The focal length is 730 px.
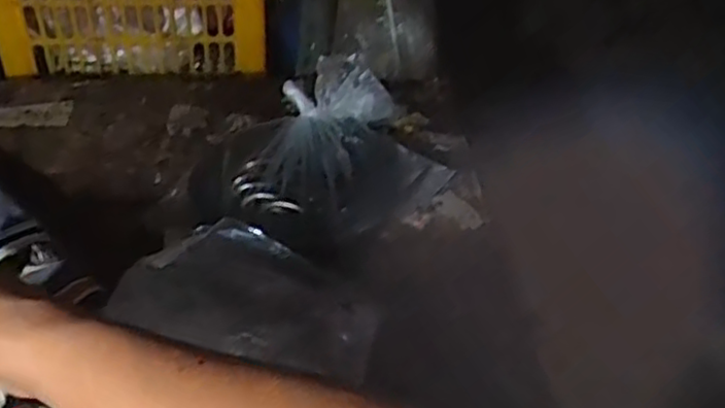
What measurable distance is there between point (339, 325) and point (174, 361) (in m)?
0.196

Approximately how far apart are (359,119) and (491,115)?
12.8 cm

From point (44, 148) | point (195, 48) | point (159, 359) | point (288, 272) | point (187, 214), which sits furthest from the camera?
point (195, 48)

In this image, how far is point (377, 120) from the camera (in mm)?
682

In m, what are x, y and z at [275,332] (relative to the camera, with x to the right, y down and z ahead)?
(-0.058, 0.086, 0.488)

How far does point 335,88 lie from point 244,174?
0.131 metres

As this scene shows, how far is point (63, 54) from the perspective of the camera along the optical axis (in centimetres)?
82.1

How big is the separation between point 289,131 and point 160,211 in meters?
0.132

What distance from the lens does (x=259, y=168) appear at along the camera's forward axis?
0.596 m

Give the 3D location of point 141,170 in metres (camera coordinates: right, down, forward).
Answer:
(-0.194, -0.029, 0.639)

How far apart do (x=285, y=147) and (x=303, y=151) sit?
0.016 m

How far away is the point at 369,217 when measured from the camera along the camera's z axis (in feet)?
1.919

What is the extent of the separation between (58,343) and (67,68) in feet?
1.981

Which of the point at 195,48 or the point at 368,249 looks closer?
the point at 368,249

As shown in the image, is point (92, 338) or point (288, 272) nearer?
point (92, 338)

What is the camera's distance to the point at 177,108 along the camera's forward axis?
704 mm

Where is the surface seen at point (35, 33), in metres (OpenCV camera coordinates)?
(-0.358, -0.187, 0.798)

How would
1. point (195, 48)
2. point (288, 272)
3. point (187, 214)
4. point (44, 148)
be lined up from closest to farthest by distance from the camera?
1. point (288, 272)
2. point (187, 214)
3. point (44, 148)
4. point (195, 48)

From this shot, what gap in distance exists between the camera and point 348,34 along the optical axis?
873mm

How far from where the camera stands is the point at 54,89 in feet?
2.374

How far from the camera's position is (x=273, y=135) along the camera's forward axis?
0.635 metres

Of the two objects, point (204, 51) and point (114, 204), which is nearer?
point (114, 204)

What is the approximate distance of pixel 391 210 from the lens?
1.964ft
